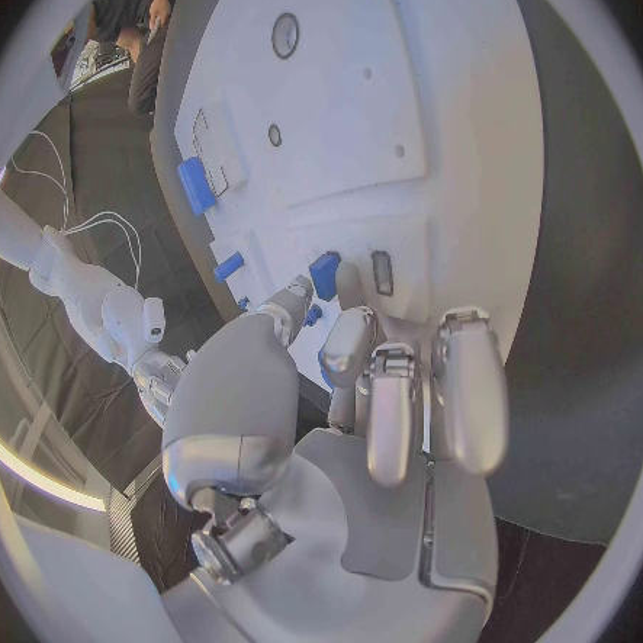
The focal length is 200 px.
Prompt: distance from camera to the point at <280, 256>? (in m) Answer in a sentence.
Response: Relative to the camera, the point at <280, 256> sits at a depth of 0.186 m.

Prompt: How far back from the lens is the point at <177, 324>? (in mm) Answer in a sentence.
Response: The point at <177, 324> appears at a camera distance of 932 mm.

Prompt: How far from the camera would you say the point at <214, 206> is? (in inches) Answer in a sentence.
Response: From the viewpoint of this photo, the point at <214, 206> is 9.2 in away.

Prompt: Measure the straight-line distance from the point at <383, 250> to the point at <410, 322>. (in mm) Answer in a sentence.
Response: Measured in 3D, the distance from the point at <383, 250> to the point at <410, 322> is 45 mm.

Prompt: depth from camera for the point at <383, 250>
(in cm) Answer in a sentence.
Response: The distance from the camera to the point at <383, 250> is 10.1 cm.

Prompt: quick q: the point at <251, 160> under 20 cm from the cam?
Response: yes

